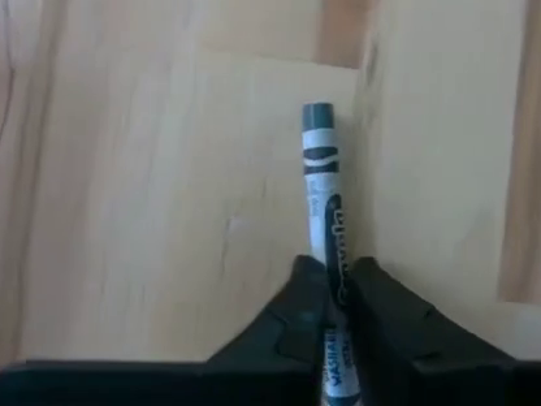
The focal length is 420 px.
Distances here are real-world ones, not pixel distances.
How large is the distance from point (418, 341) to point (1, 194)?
0.278ft

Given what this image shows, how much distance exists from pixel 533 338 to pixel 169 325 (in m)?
0.074

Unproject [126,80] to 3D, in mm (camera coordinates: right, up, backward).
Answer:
(-29, 25, -88)

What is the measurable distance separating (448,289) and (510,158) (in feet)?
0.098

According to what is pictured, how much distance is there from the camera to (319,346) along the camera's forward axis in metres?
0.066

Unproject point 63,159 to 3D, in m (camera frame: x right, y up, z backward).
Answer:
(-0.042, 0.009, -0.088)

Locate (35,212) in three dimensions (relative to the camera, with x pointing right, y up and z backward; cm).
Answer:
(-4.8, -0.2, -8.9)

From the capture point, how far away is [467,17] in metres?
0.085

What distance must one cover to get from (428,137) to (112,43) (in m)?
0.067

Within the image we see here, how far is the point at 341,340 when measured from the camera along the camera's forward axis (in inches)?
3.41

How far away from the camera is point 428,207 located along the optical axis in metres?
0.084

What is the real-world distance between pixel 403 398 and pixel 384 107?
0.180ft

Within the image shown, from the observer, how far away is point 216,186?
87 mm

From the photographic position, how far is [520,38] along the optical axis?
84 millimetres

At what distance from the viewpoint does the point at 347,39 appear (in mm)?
86

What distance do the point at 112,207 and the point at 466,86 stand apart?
76mm

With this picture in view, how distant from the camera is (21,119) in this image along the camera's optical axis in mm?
89

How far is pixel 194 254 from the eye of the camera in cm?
8.6
